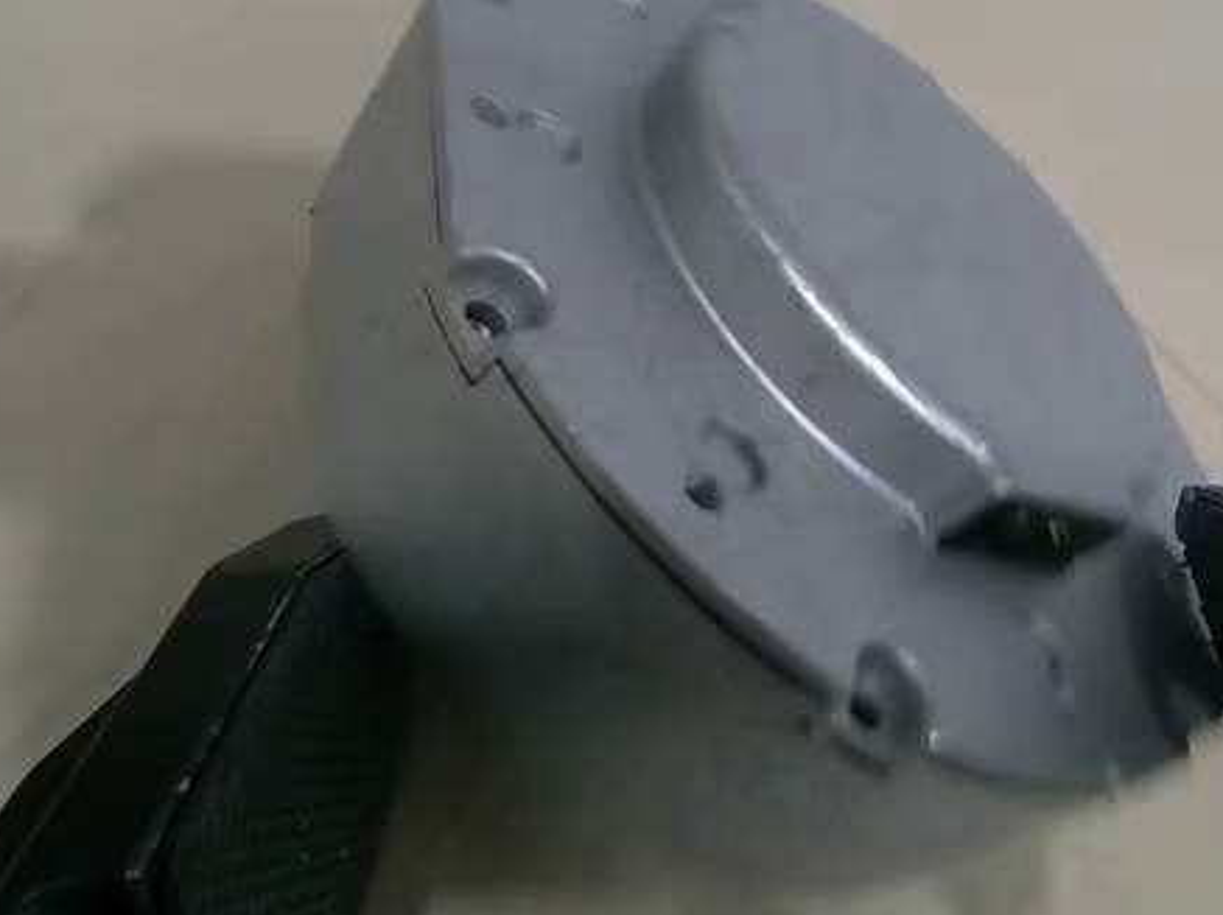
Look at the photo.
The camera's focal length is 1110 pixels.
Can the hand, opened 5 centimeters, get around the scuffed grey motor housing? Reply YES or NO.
NO
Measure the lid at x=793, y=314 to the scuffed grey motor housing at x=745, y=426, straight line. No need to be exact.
That's roughly 1 centimeter.
